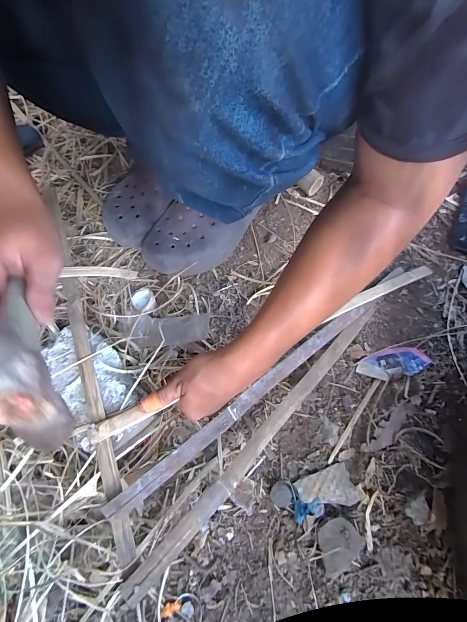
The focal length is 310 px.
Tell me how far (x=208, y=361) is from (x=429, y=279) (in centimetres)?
38.8

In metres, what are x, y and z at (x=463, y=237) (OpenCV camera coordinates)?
(0.384, -0.124, 0.523)

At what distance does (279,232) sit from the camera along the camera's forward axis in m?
0.538

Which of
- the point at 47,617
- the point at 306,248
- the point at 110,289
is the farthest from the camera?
the point at 110,289

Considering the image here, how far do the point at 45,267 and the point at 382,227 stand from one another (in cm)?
25.8

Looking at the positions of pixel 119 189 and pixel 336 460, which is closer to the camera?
pixel 336 460

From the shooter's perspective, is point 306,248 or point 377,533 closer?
point 306,248

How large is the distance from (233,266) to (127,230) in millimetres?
175

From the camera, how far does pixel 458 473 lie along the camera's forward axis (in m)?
0.352

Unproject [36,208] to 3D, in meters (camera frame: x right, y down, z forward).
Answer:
(-0.163, -0.085, 0.259)

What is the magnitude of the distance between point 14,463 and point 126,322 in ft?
0.679

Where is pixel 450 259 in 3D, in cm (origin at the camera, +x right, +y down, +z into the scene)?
(35.4, -8.5, 51.1)

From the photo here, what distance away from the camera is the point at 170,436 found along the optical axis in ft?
1.311

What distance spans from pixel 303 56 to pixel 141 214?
404 mm

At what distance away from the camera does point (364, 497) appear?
368 mm

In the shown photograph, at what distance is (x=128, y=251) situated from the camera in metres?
0.525

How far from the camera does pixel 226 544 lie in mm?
357

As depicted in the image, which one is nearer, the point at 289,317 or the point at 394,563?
the point at 289,317

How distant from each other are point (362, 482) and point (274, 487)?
4.19 inches

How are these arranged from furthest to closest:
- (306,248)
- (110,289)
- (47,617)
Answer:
(110,289) > (47,617) > (306,248)

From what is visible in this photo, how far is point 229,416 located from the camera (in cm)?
35.3

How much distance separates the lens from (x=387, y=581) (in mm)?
339

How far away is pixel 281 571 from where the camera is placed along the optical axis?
34.7cm
